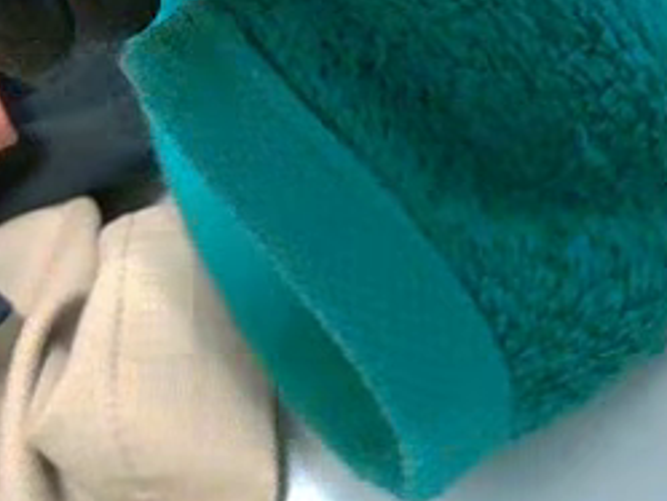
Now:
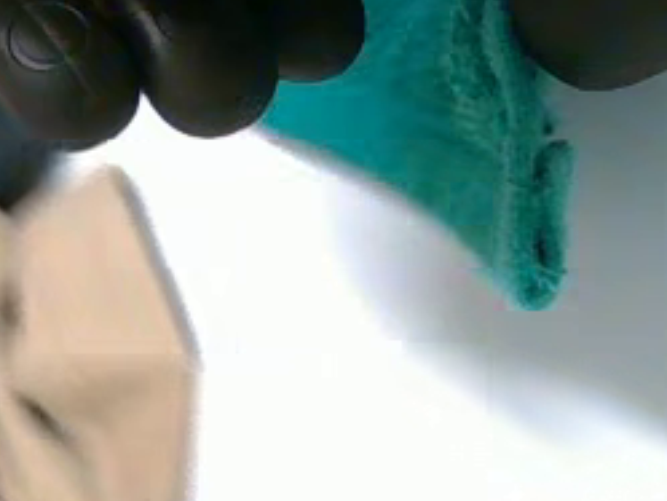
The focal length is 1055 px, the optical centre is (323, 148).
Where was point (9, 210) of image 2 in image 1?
[108, 217]
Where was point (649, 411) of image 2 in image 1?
out of view
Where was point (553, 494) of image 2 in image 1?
out of view
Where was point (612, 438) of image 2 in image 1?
out of view
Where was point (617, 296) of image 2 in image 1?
out of view
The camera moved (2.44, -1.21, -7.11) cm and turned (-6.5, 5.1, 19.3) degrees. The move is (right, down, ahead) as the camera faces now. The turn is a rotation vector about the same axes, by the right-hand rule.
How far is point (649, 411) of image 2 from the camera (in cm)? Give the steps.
Match in image 1: out of view, so can't triangulate
Estimated depth ≈ 19.0 cm
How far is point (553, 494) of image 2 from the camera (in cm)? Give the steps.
Match in image 1: out of view, so can't triangulate
Estimated depth ≈ 19.5 cm
